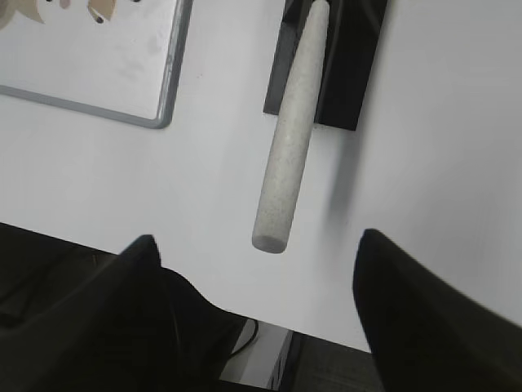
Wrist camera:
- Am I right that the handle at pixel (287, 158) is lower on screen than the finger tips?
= no
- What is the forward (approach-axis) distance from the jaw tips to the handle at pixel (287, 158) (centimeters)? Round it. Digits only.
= 8
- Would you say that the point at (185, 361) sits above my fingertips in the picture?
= no
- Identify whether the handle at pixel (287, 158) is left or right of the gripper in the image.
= right
